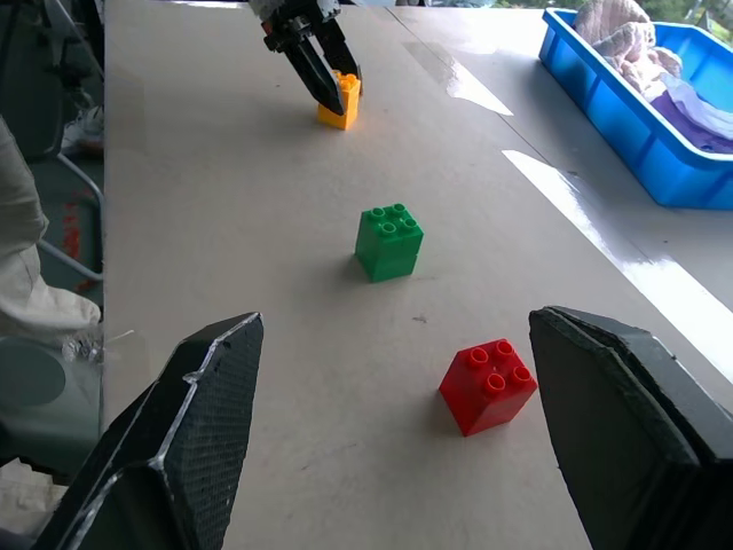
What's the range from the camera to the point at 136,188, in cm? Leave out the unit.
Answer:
32.0
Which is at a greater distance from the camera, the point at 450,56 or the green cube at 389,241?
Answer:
point at 450,56
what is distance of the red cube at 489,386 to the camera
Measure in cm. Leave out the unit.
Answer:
20.4
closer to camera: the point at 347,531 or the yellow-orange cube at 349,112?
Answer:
point at 347,531
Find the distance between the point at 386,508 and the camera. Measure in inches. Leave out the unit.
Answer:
8.1
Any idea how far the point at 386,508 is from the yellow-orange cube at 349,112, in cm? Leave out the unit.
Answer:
32.6
